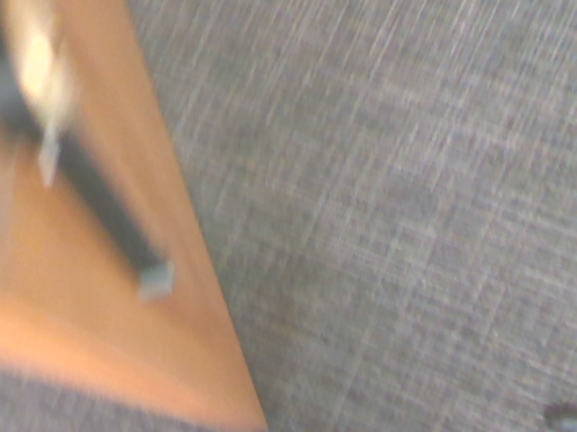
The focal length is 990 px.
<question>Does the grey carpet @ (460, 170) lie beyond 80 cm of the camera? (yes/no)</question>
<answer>yes</answer>
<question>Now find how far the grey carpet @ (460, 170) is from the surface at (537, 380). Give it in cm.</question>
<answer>around 27.0 cm</answer>
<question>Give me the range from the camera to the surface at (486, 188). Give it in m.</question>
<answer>around 1.254 m</answer>
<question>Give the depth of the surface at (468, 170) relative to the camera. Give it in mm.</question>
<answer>around 1261 mm</answer>
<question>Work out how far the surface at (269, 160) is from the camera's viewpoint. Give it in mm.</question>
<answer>around 1285 mm</answer>
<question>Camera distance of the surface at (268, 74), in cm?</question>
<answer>around 131.3 cm</answer>
